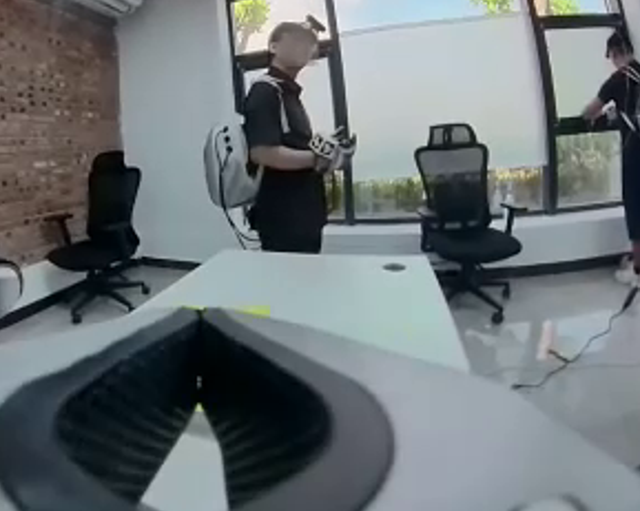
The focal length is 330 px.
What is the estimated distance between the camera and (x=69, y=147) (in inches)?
78.83

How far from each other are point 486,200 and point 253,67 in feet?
6.904

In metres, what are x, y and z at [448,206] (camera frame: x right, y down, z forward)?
(0.876, -0.294, 2.349)

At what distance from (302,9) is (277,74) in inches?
70.96

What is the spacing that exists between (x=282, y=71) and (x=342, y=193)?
1.693 m

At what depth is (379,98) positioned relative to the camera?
2594 mm

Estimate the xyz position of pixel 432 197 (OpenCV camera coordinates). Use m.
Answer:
(0.774, -0.358, 2.346)

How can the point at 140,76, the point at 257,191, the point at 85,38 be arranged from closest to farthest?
1. the point at 257,191
2. the point at 85,38
3. the point at 140,76

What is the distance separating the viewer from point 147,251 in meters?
2.950

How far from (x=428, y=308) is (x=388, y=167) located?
7.377 feet

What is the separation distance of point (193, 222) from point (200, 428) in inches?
104.77

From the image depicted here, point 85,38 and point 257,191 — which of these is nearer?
point 257,191

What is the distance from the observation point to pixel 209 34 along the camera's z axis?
7.443ft

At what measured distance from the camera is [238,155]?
1296 millimetres

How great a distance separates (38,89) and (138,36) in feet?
3.889

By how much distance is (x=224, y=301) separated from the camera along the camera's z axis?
0.714 metres

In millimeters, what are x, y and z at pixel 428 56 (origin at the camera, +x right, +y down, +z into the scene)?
(971, -1503, 2453)

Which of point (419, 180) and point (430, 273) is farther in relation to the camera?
point (419, 180)

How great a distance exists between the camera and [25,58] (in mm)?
1403

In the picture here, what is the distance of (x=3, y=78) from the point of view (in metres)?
1.282

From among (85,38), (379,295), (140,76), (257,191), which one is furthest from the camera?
(140,76)

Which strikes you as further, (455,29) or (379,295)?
(455,29)

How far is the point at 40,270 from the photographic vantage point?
1889 millimetres
